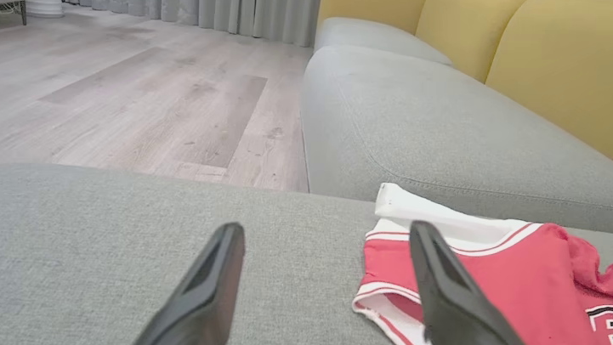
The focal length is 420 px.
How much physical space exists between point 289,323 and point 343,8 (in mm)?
2739

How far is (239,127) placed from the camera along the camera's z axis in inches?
61.74

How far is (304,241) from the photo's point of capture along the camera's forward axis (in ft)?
1.02

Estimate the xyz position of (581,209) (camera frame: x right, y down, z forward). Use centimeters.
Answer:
(41.9, 5.6, 60.6)

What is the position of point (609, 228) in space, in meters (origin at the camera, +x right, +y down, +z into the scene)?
(0.471, 0.086, 0.614)

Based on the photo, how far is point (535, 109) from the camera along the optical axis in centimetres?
120.7

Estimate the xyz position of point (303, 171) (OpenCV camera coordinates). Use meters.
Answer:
(-0.009, -0.002, 1.309)

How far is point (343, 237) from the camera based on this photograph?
32.6 cm

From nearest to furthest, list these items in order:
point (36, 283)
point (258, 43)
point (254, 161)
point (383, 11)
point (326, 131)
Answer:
point (36, 283)
point (326, 131)
point (254, 161)
point (383, 11)
point (258, 43)

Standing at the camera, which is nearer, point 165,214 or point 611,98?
point 165,214

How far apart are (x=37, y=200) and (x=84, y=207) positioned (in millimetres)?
39

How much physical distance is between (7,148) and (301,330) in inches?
48.22

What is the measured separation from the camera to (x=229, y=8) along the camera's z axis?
345.9 cm

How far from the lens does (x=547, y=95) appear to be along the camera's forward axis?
1.16 metres

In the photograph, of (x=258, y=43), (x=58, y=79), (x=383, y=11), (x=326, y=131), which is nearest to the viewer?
(x=326, y=131)

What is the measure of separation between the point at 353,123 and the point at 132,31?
2.54 metres

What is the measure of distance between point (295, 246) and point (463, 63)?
1.71 metres

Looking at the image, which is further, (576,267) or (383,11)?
(383,11)

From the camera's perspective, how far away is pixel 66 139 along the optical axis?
49.14 inches

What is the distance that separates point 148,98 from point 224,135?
43.0 cm

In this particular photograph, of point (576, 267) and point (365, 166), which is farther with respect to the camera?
point (365, 166)

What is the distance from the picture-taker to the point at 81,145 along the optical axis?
1.22 m

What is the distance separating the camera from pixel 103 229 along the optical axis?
0.30 meters
